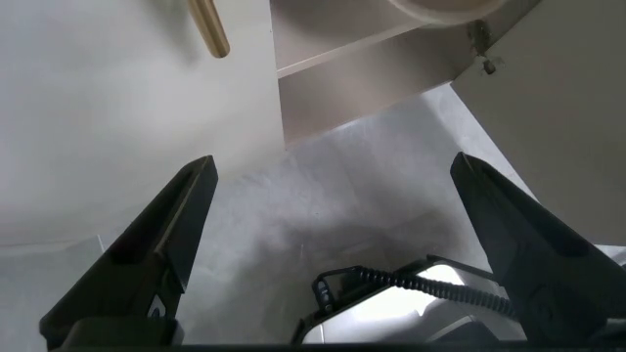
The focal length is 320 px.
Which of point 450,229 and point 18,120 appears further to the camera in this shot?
point 450,229

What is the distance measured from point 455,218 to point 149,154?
656 mm

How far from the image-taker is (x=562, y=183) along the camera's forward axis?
1.864 ft

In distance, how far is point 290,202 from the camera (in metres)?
0.714

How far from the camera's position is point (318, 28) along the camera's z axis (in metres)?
0.349

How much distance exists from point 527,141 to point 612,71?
0.615 feet

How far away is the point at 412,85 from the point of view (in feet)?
2.134

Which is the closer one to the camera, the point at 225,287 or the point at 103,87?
the point at 103,87

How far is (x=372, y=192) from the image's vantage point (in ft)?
2.400

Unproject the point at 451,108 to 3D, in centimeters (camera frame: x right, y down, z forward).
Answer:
(34.4, -17.3, 77.9)

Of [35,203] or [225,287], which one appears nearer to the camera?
[35,203]

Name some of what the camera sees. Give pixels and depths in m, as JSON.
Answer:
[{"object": "grey floor", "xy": [371, 225], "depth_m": 0.718}]

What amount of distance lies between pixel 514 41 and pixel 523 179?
28.6 cm

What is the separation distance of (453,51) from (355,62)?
0.631 ft

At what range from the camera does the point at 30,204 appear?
29.9 cm

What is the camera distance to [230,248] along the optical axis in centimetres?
68.9

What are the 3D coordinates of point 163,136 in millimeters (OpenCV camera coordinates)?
(-129, -37, 279)

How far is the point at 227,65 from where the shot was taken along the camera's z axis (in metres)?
0.215
